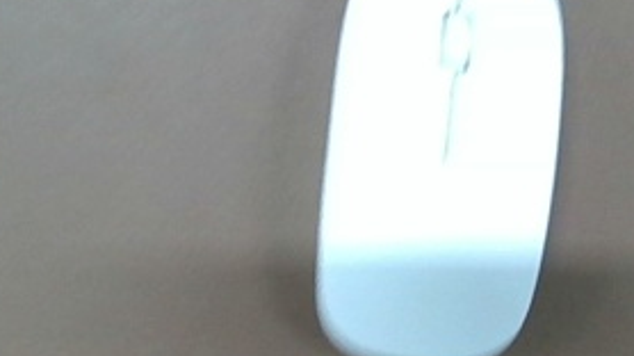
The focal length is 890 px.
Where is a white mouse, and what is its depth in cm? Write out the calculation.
Pixel: (450, 58)
Opposite edges: (329, 142), (556, 167)
Size in the image = √((556 - 329)² + (167 - 142)²) = 228 px
Real size ≈ 5.8 cm
Depth = focal length × real size / size in the image = 890 × 5.8 / 228 = 22.6 cm
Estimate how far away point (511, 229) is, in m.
0.228
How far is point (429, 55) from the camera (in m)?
0.224
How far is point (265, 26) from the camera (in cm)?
23.6
